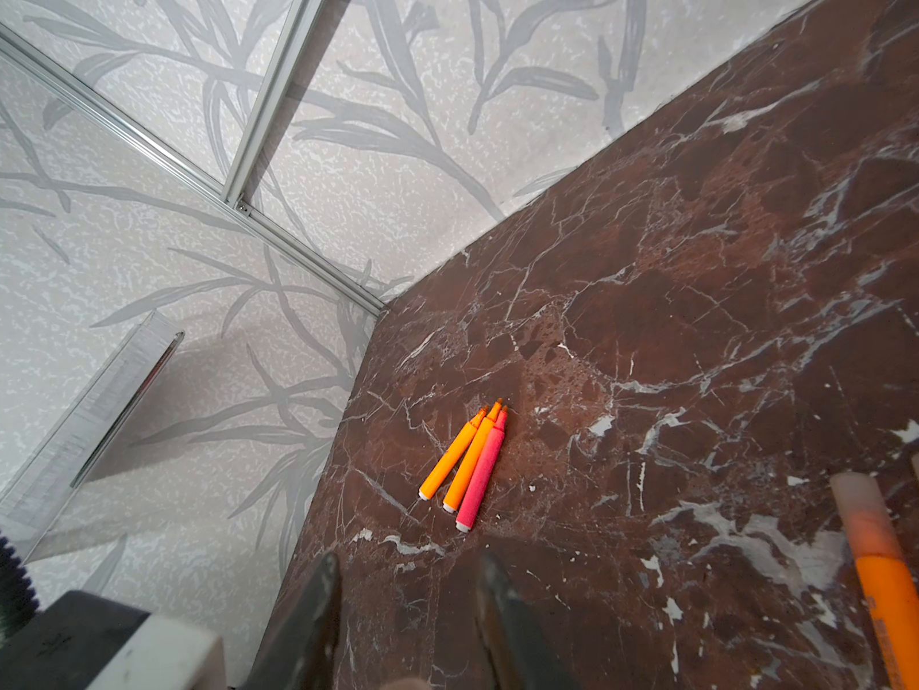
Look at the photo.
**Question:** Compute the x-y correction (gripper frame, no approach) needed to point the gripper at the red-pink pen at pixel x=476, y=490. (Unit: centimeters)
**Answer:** 7.5 centimeters to the right, 19.9 centimeters down.

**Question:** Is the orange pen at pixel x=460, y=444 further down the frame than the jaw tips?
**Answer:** Nope.

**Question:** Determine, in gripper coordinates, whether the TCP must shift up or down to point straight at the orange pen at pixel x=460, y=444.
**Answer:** Down.

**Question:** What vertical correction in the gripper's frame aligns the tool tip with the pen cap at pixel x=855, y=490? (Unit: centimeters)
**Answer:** 5.1 centimeters down.

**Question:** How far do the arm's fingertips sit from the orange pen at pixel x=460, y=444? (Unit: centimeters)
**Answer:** 34.6 centimeters.

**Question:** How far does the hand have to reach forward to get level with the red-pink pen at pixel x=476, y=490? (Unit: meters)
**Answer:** 0.218 meters.

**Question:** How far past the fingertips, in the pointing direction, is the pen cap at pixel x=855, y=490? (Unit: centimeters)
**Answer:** 7.2 centimeters.

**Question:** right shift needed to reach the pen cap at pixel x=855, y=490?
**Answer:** Yep.

